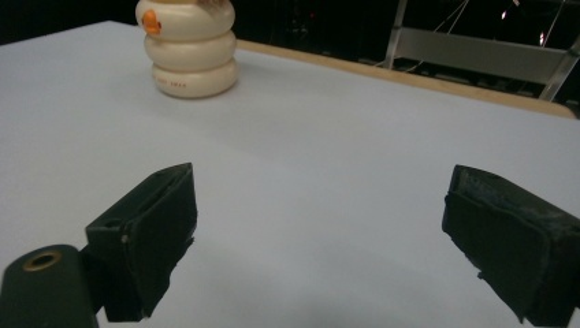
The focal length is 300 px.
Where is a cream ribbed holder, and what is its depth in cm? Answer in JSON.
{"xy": [190, 48], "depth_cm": 30.6}
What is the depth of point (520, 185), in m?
0.24
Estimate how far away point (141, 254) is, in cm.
6.3
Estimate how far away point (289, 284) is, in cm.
17.1
